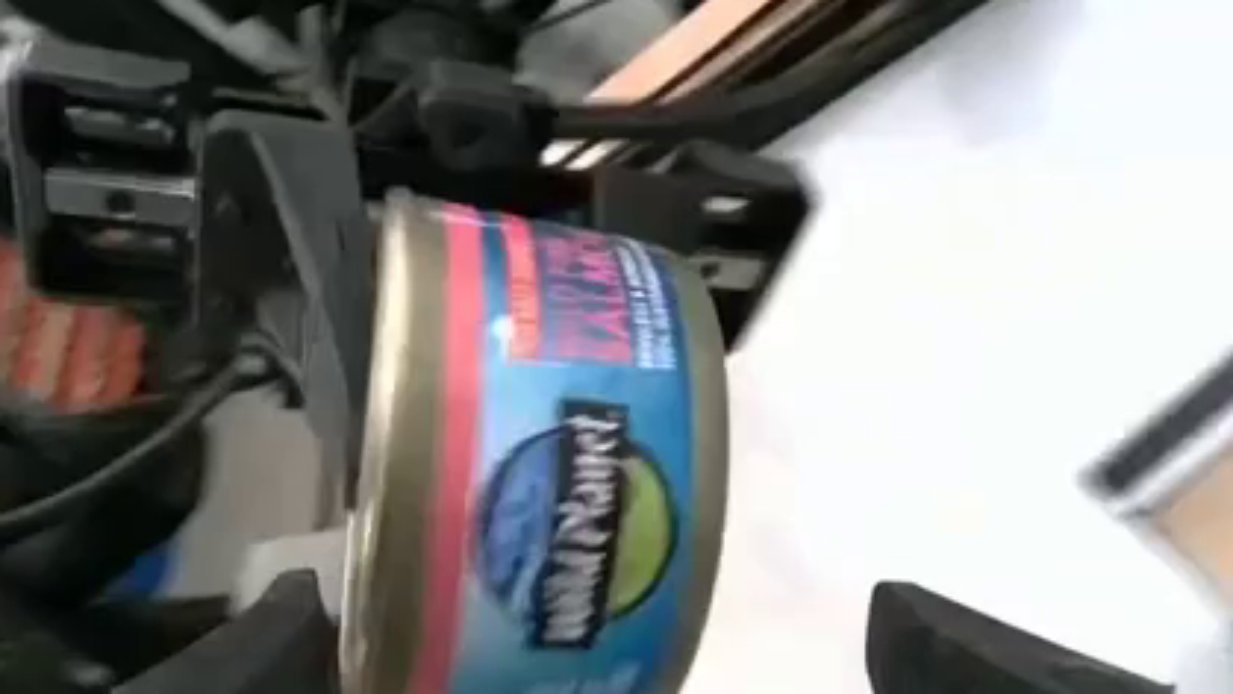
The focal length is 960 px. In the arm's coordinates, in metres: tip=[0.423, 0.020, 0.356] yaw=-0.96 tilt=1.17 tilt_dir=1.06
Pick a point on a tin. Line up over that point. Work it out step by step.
Tin: at (528, 513)
Where the gripper would land: (618, 616)
Error right in the image ≈ 0.000 m
Error up in the image ≈ 0.007 m
Image right, in the arm's axes = (cos(yaw), sin(yaw)) = (cos(-0.96), sin(-0.96)) = (0.574, -0.819)
Image up, in the arm's axes = (-sin(yaw), cos(yaw)) = (0.819, 0.574)
Move = error right · image right + error up · image up = 0.000 · (0.574, -0.819) + 0.007 · (0.819, 0.574) = (0.006, 0.004) m
Target = tip + move = (0.423, 0.020) + (0.006, 0.004) = (0.429, 0.024) m
Length of the move = √(0.006² + 0.004²) = 0.007 m
Already lined up (within 0.02 m)? 0.007 < 0.02, so yes
